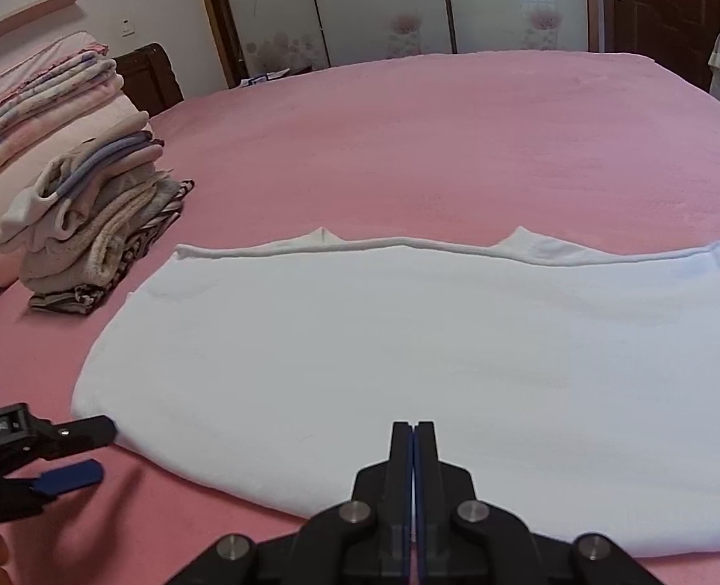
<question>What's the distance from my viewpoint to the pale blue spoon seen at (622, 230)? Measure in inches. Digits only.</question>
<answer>Not in frame.</answer>
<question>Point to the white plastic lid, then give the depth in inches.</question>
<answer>White plastic lid not visible.</answer>
